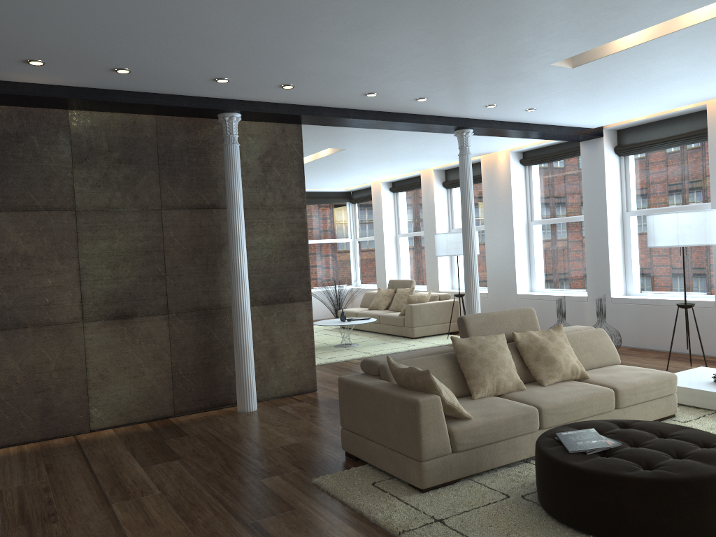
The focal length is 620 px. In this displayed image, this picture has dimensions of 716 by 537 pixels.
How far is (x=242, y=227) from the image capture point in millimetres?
6036

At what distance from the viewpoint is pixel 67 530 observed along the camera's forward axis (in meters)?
3.52

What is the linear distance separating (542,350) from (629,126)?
500 centimetres

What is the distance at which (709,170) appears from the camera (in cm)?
768

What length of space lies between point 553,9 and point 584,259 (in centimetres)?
591

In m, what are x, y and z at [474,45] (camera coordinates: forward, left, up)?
(4.68, -0.88, 1.69)

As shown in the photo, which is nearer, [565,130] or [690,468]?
[690,468]

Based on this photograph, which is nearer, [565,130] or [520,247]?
[565,130]

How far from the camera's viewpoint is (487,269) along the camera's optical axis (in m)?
10.7

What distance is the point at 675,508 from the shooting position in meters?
2.85

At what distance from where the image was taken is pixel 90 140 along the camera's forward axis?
5.61 m

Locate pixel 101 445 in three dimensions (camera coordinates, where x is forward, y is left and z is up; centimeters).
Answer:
(518, 214, -148)

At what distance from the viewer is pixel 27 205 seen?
535cm

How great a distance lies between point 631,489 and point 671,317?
5632mm

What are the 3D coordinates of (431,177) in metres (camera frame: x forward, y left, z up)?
(11.88, -1.41, 1.75)

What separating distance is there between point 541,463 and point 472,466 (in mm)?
641

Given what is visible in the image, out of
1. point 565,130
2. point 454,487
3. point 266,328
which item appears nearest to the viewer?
point 454,487

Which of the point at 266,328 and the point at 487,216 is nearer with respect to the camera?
the point at 266,328

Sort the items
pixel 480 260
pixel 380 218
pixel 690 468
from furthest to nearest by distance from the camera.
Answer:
1. pixel 380 218
2. pixel 480 260
3. pixel 690 468

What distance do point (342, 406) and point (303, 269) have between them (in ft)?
8.09

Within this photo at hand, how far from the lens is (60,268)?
5480 millimetres

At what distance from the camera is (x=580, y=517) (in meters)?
3.06

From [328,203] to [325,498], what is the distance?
11.4 m
